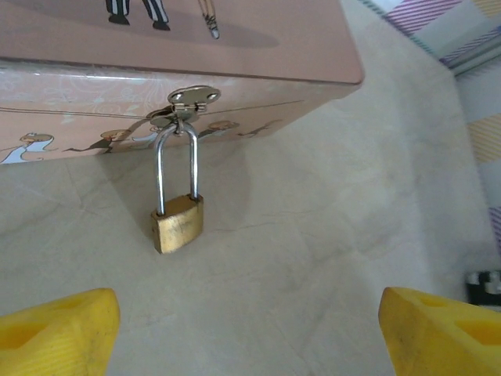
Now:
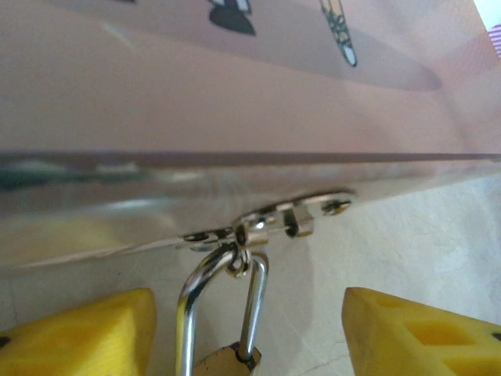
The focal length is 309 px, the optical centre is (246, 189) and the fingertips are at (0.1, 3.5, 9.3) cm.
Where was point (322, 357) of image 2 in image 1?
[252, 222]
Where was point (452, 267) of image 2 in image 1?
[362, 180]
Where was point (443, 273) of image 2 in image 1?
[353, 183]
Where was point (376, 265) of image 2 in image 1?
[296, 172]
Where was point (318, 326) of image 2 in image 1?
[253, 205]
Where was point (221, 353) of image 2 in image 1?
[181, 198]
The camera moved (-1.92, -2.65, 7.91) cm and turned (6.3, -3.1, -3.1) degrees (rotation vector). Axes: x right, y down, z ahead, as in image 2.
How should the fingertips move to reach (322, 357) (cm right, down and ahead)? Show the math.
In image 1: (252, 222)
Lens distortion: small
Without the rotation = (252, 222) rotated by (-6.3, 3.1, 3.1) degrees = (266, 258)
Disparity in y = 258 - 357 = -99 px
Pixels from centre = 258 - 189 = 69 px
Depth = (focal length * move down - pixels from centre * move ahead) / disparity = (309 * (-2.65) - 69 * 7.91) / (-99) = (-818.85 - 545.79) / (-99) = -1364.64 / (-99) = 13.8 cm
Right of the camera ~ 3.4 cm
Down from the camera ~ 7.7 cm
Offset = (right, down, depth) - fingertips = (3.4, 7.7, 13.8) - (0.1, 3.5, 9.3) = (3.3, 4.2, 4.5) cm
Would closing now pinch that exact spot? no
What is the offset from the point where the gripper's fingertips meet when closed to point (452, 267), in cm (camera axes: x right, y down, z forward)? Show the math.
In image 1: (362, 180)
Lens distortion: small
Without the rotation = (362, 180) rotated by (-6.3, 3.1, 3.1) degrees = (381, 221)
Disparity in x = 381 - 452 = -71 px
Pixels from centre = 381 - 246 = 135 px
Depth = (focal length * move right - pixels from centre * move ahead) / disparity = (309 * (-1.92) - 135 * 7.91) / (-71) = (-593.28 - 1067.85) / (-71) = -1661.13 / (-71) = 23.4 cm
Right of the camera ~ 15.9 cm
Down from the camera ~ 6.0 cm
Offset = (right, down, depth) - fingertips = (15.9, 6.0, 23.4) - (0.1, 3.5, 9.3) = (15.8, 2.5, 14.1) cm
Would closing now pinch that exact spot? no
